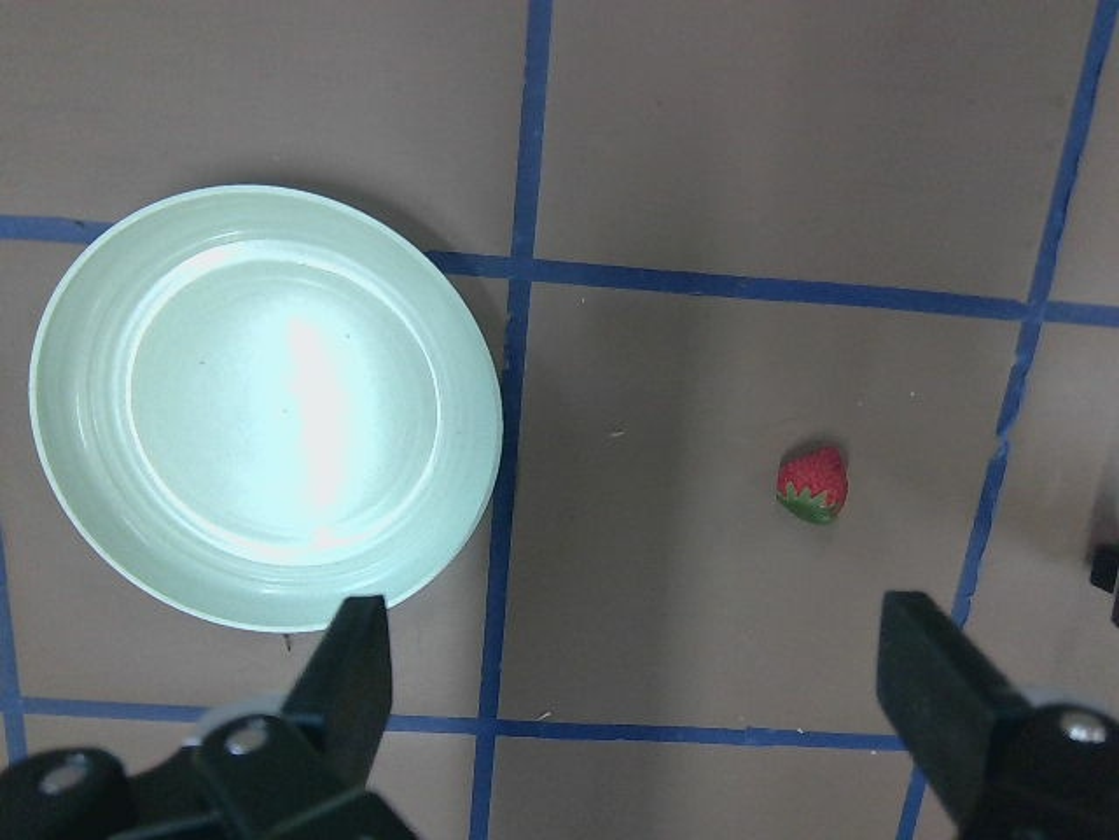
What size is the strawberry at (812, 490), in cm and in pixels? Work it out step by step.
Real size: about 3.2 cm
Edge pixels: (812, 452), (812, 522)
Size in pixels = 522 - 452 = 70 px
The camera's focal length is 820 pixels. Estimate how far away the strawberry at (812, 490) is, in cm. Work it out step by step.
Depth = focal length * real size / size in pixels = 820 * 3.2 / 70 = 37.5 cm
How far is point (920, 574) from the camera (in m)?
0.414
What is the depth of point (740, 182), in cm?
35.6
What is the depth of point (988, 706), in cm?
10.8
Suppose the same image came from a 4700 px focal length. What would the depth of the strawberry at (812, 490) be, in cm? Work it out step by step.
Depth = focal length * real size / size in pixels = 4700 * 3.2 / 70 = 214.9 cm
